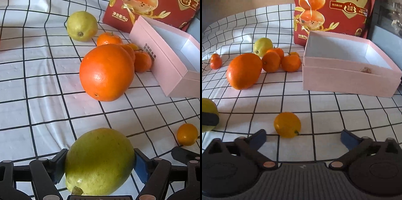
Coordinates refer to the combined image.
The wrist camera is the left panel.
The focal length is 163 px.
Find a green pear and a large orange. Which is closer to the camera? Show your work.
Green pear: at (98, 162), depth ≈ 10.9 cm
Large orange: at (107, 72), depth ≈ 17.8 cm
Comparison: 10.9 < 17.8
Answer: green pear
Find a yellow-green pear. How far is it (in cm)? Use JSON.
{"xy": [82, 26], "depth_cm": 25.6}
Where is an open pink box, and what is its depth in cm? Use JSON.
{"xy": [181, 62], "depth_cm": 22.9}
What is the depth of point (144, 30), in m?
0.31
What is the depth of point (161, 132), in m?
0.22
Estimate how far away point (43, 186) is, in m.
0.07
